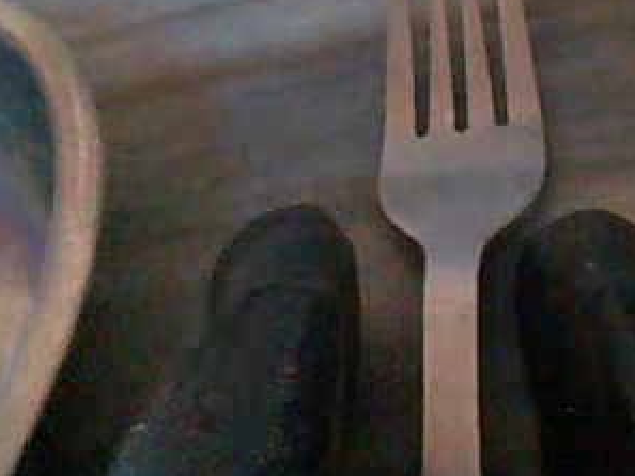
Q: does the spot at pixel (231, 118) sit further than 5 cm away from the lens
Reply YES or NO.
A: YES
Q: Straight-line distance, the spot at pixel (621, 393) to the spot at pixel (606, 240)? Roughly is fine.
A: The distance is about 3 cm.
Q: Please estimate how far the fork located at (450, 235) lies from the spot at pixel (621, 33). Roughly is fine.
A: 4 cm
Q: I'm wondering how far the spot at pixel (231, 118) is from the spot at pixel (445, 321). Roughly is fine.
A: It comes to 5 cm.
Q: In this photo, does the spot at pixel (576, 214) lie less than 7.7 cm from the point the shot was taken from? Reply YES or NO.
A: NO
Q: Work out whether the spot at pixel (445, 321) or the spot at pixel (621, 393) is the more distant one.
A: My answer is the spot at pixel (445, 321).
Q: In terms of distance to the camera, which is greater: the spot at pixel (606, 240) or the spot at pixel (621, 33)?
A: The spot at pixel (621, 33) is further.
